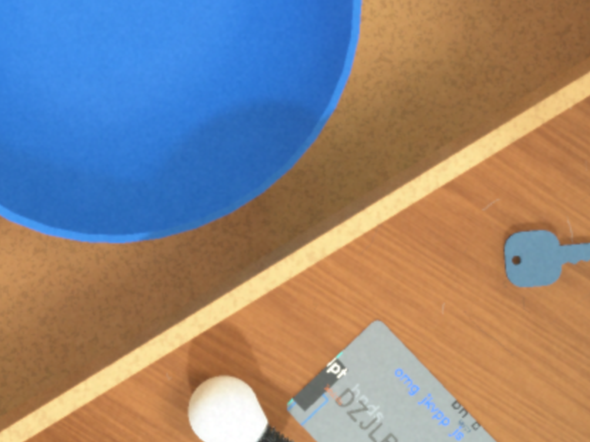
What is the distance between the camera and the spot at column 387, row 230? Round it. Tell me briefly.
Approximately 56cm.
What is the distance between the camera and the key @ column 549, row 256? Round it. Tell me briefly.
Approximately 56cm.
What is the distance between the camera and the bulb @ column 235, row 419? Round it. Tell me briefly.
Approximately 54cm.
What is the distance between the camera and the bowl @ column 124, row 36? Round it. Tell me briefly.
Approximately 48cm.
What is the distance between the camera and the card @ column 401, row 435? Round it. Tell me briefly.
Approximately 56cm.
What is the distance between the camera and the spot at column 351, row 236? Round it. Tell me briefly.
Approximately 44cm.
Distance from the bowl @ column 124, row 36 to the key @ column 549, row 256? Round it. Tell me briefly.
Roughly 20cm.
